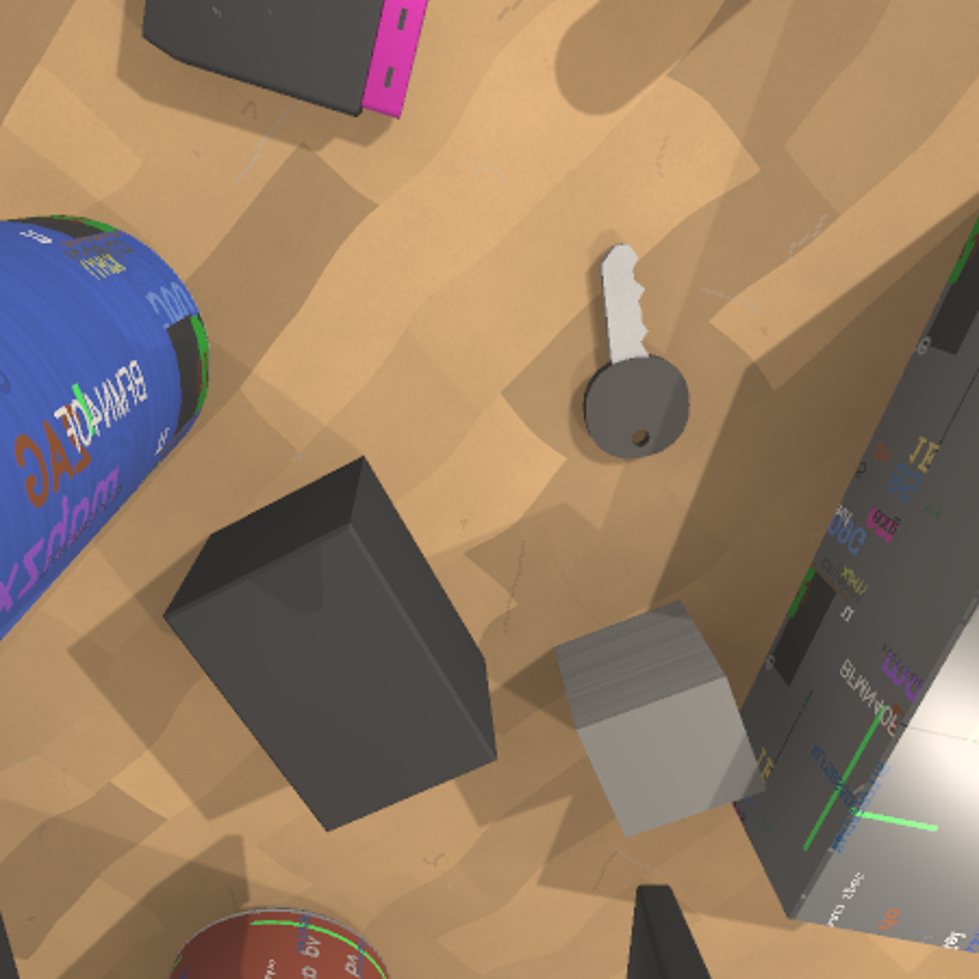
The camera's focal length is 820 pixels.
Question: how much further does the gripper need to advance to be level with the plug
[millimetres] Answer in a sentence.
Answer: In the gripper's forward direction, the gap from the tips to the plug measures 77 mm.

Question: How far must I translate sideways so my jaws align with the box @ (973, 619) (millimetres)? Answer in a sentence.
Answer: The left/right displacement of the box @ (973, 619) relative to the tool tip is 113 mm right.

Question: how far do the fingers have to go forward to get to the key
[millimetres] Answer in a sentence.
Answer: Measured along the approach axis, the fingertips are short of the key by 84 mm.

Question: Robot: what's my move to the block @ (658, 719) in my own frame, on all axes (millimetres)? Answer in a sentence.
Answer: My fingers reach the block @ (658, 719) once I move 65 mm right, 0 mm up and 56 mm forward.

